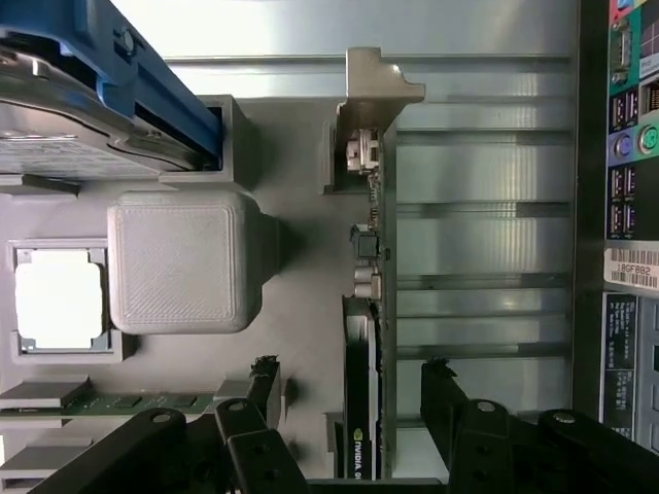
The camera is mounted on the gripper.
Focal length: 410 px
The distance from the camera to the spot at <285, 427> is 0.224 metres.
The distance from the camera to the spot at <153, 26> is 0.218 metres.
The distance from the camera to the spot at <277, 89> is 0.220 metres.
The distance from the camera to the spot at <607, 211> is 0.205 metres.
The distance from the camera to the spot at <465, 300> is 0.227 metres.
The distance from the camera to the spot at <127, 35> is 0.093 metres.
